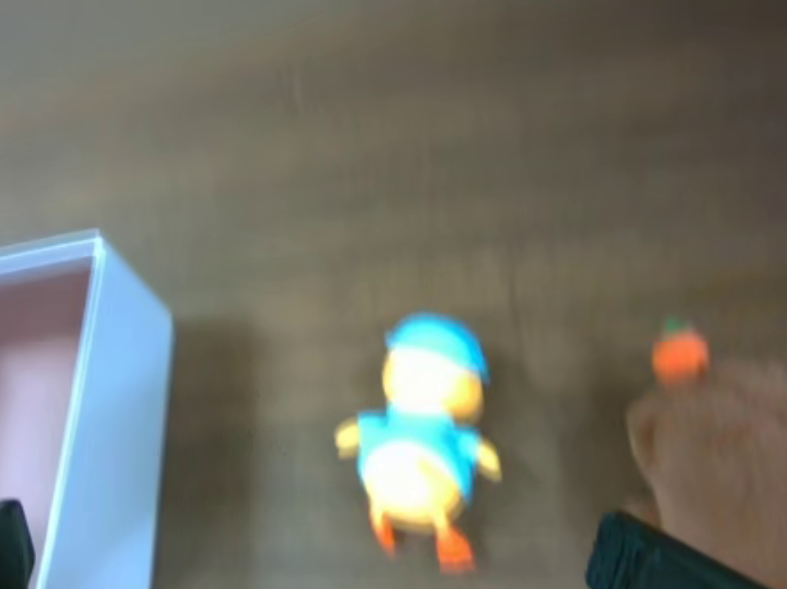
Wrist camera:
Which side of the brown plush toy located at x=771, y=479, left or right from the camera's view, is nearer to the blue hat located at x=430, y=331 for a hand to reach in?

left

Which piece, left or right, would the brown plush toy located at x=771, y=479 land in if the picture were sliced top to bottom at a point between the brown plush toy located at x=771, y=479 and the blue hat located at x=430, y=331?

right

